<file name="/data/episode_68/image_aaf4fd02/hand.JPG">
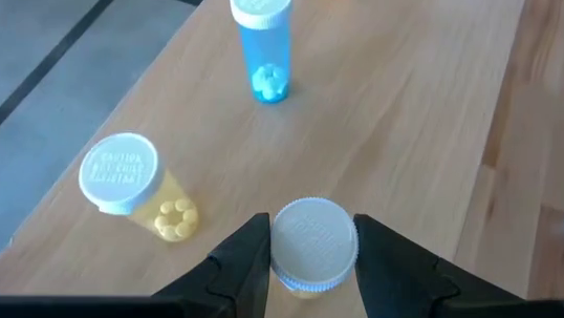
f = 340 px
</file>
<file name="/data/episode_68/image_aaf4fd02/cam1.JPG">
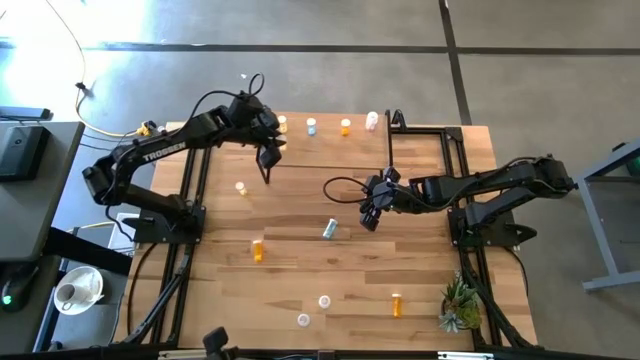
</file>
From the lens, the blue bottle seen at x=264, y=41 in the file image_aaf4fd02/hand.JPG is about 16 centimetres away.
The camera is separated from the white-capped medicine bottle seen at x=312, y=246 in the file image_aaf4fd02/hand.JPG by 9 centimetres.
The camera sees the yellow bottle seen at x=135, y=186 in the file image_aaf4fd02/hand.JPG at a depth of 11 centimetres.
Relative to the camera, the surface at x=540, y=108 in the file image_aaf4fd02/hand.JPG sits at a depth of 35 centimetres.
